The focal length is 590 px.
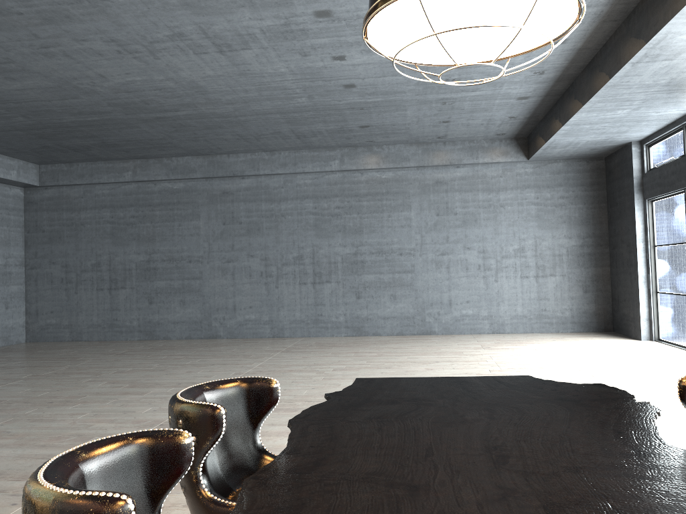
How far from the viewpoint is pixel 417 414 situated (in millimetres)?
2293

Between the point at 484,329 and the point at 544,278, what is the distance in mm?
1735

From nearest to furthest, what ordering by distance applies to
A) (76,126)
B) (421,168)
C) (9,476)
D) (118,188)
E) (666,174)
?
(9,476) → (666,174) → (76,126) → (421,168) → (118,188)

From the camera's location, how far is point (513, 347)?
428 inches

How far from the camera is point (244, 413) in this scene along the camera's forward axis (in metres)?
2.19

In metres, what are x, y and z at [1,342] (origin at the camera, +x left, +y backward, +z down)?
(7.90, -13.75, 2.12)

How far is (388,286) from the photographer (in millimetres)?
13538

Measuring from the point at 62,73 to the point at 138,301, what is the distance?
7.20 metres

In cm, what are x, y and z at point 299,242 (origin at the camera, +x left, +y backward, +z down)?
(101, -1382, -20)

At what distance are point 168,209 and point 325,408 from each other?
1261 cm

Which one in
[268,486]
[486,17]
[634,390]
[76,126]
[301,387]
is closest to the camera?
[268,486]

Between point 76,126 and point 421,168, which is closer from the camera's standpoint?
point 76,126

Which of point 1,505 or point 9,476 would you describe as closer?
point 1,505

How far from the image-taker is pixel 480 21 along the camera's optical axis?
6.47 ft

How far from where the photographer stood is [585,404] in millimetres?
2372

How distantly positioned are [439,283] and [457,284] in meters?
0.40

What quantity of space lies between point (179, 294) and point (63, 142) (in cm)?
421

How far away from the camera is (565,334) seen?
502 inches

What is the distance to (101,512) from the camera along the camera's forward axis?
3.45 ft

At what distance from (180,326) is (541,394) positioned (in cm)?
1252

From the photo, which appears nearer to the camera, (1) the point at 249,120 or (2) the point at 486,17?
(2) the point at 486,17

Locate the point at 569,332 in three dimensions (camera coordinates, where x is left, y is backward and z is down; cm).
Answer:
(-497, -1302, 178)

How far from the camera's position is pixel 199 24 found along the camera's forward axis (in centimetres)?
672
